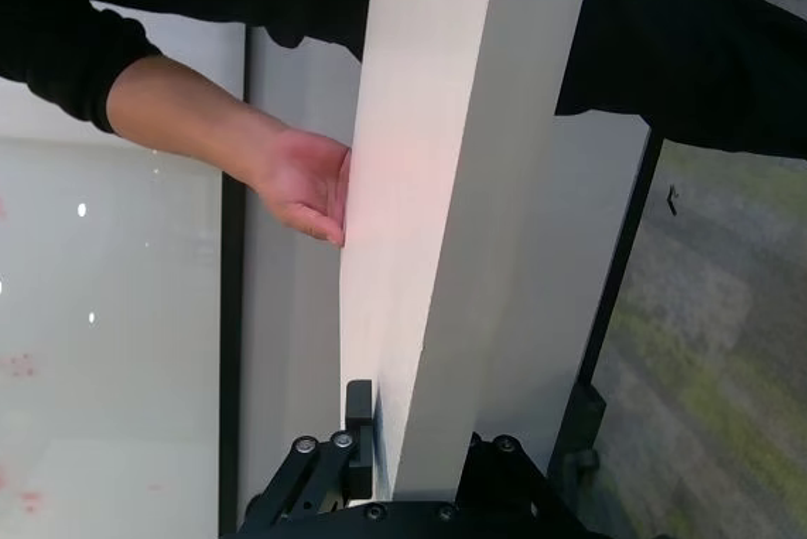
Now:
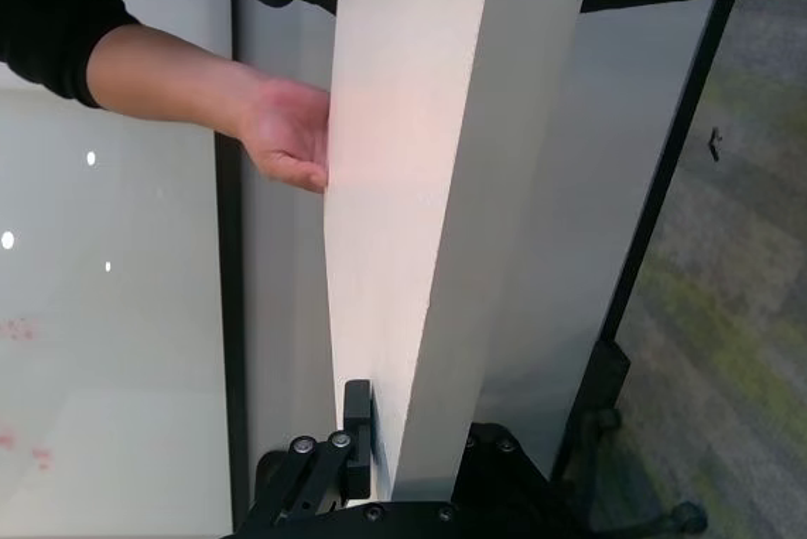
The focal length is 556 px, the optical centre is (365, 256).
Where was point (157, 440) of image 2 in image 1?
[148, 481]
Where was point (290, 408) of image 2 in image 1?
[281, 449]
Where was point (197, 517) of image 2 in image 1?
out of view
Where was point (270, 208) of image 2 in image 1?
[270, 253]
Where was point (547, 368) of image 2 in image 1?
[528, 411]
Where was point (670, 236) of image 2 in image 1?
[637, 284]
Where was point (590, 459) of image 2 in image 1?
[571, 499]
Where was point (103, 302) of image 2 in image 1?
[106, 340]
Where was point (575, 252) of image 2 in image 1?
[552, 298]
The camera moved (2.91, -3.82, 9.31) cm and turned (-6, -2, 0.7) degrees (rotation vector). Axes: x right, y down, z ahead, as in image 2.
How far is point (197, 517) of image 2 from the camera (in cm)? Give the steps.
Same point in image 1: out of view, so can't triangulate
Depth by eye ≈ 172.9 cm
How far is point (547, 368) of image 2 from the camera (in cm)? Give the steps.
Same point in image 1: (528, 411)
Lens distortion: small
Corrected for the turn = (528, 411) rotated by (6, 2, -0.7) degrees = (547, 349)
Shift in y = 349 - 368 = -19 px
Pixels from centre = 349 - 256 = 93 px
Depth = (focal length · move down - pixels from centre · move ahead) / shift = (556 · (-3.82) - 93 · 9.31) / (-19) = (-2123.92 - 865.83) / (-19) = -2989.75 / (-19) = 157.4 cm
